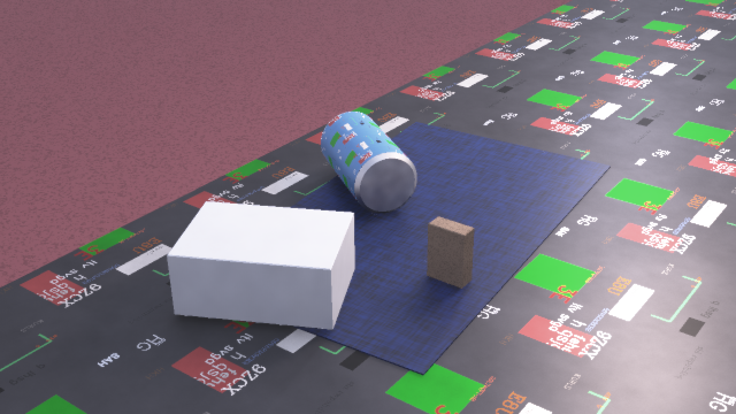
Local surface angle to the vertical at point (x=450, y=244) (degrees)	0 deg
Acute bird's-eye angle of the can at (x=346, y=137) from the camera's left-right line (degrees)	70 deg
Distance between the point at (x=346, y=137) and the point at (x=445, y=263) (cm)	21 cm
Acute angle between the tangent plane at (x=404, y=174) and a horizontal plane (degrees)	90 deg
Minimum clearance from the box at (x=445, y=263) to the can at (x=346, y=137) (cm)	11 cm
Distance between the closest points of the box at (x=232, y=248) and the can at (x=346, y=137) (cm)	9 cm
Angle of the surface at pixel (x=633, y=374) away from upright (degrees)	90 deg
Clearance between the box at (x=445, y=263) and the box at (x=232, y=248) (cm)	7 cm
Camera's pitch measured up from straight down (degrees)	62 deg
